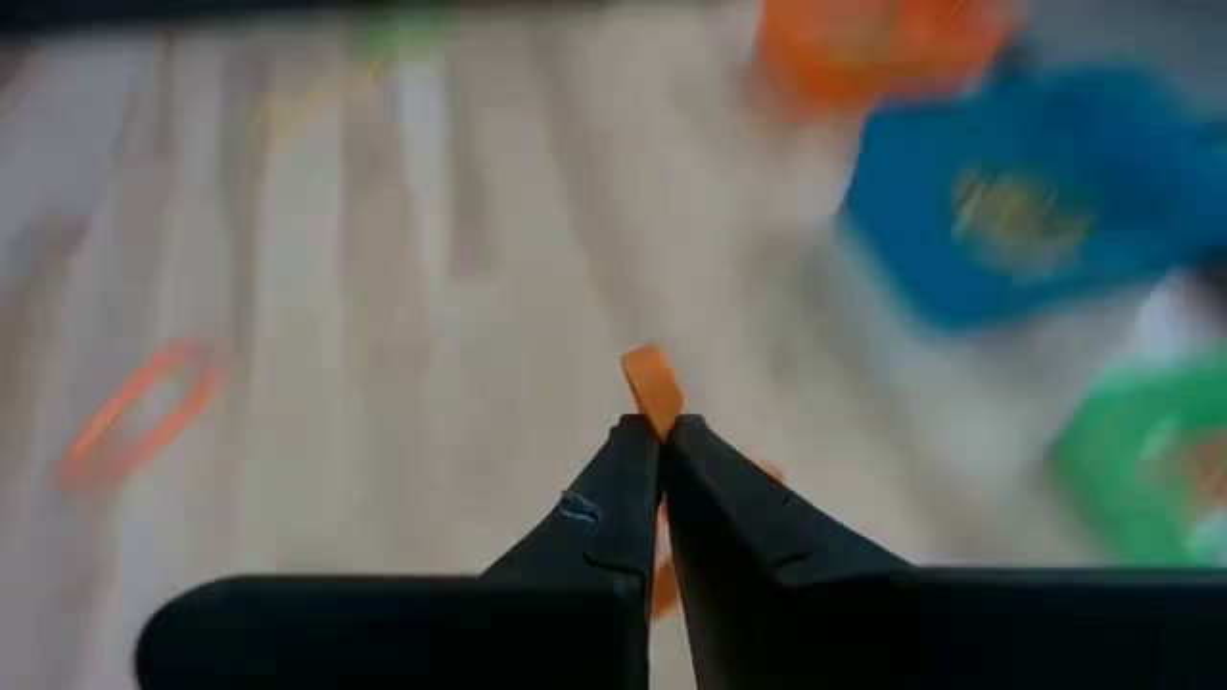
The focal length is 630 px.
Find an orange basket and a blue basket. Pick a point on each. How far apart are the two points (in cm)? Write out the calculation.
Orange basket: at (850, 50), depth ≈ 40.1 cm
Blue basket: at (1038, 192), depth ≈ 39.2 cm
Offset across the image ≈ 14.9 cm
Depth offset = 40.1 - 39.2 = 0.9 cm
Straight-line distance = sqrt(offset across the image^2 + depth offset^2) = sqrt(14.9^2 + 0.9^2) = 14.9 cm
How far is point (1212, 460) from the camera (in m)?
0.29
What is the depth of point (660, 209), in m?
0.37
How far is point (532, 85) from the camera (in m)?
0.43
